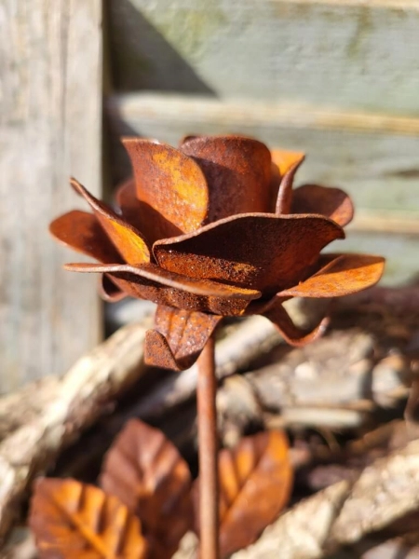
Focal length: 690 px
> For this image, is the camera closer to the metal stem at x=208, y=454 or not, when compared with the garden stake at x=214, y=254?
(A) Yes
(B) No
B
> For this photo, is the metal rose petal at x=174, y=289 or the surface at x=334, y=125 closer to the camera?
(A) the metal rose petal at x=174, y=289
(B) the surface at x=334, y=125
A
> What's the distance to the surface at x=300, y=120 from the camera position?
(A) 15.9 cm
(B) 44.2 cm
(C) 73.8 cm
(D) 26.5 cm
D
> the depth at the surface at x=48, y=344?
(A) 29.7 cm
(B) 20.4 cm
A
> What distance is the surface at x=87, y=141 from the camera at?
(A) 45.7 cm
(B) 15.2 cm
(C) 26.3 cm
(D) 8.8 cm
C
